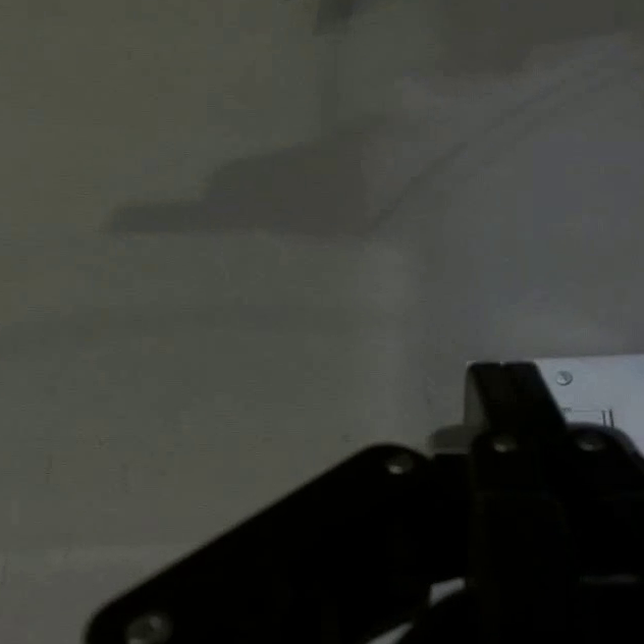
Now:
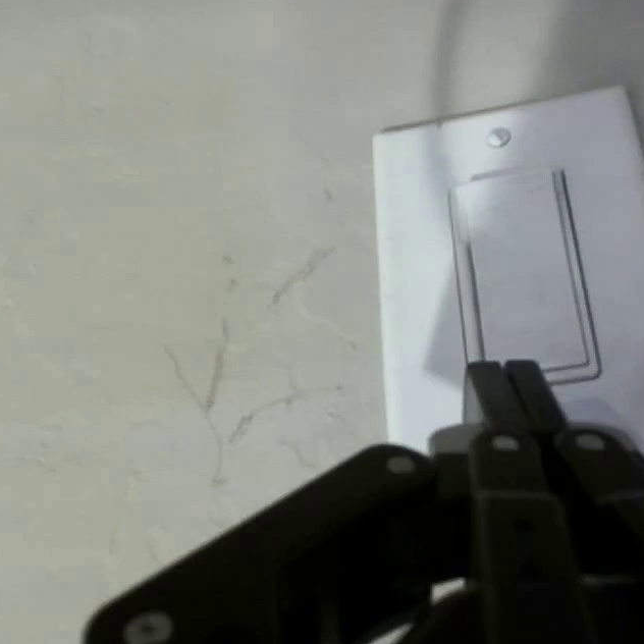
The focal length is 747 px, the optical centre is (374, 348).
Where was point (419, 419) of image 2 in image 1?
hidden
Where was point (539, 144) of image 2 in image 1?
[593, 386]
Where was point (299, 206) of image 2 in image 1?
[406, 405]
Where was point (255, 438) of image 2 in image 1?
hidden
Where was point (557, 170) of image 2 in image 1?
[607, 409]
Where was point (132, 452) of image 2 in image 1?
hidden
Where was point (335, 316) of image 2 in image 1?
hidden
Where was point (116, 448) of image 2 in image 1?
hidden
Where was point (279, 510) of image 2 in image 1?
on the gripper
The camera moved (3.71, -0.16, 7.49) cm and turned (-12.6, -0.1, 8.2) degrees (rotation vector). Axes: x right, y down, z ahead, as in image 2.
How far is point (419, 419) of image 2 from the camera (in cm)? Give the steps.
In image 1: hidden, so can't triangulate
Estimated depth: about 20.6 cm
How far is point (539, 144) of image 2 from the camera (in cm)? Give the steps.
In image 1: (593, 386)
Lens distortion: small
Corrected for the turn = (593, 386) rotated by (12.6, 0.1, -8.2) degrees = (590, 188)
Parallax in x = 590 - 539 = 51 px
Pixels from centre = 590 - 374 = 216 px
Depth = (focal length * move right - pixels from centre * move ahead) / parallax = (747 * 3.71 - 216 * 7.49) / 51 = (2771.37 - 1617.84) / 51 = 1153.53 / 51 = 22.6 cm
